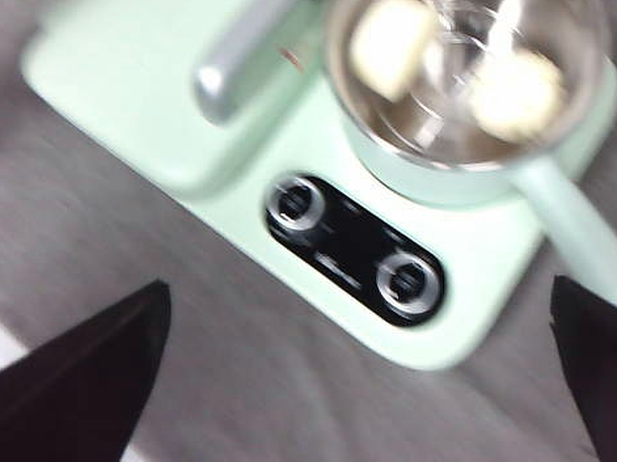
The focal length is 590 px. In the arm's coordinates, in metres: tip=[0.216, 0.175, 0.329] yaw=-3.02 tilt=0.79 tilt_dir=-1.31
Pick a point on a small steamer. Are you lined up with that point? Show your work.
Small steamer: at (467, 42)
Going straight down, the gripper lands at: (415, 381)
Gap right in the image: about 0.041 m
Gap up in the image: about 0.195 m
Image right, in the arm's axes = (cos(yaw), sin(yaw)) = (cos(-3.02), sin(-3.02)) = (-0.993, -0.121)
Image up, in the arm's axes = (-sin(yaw), cos(yaw)) = (0.121, -0.993)
Move = gap right * image right + gap up * image up = 0.041 * (-0.993, -0.121) + 0.195 * (0.121, -0.993) = (-0.017, -0.199) m
Target = tip + move = (0.216, 0.175) + (-0.017, -0.199) = (0.199, -0.024) m
Distance to move = sqrt((-0.017)^2 + (-0.199)^2) = 0.200 m
Lined up (within 0.02 m)? 0.200 >= 0.02, so no
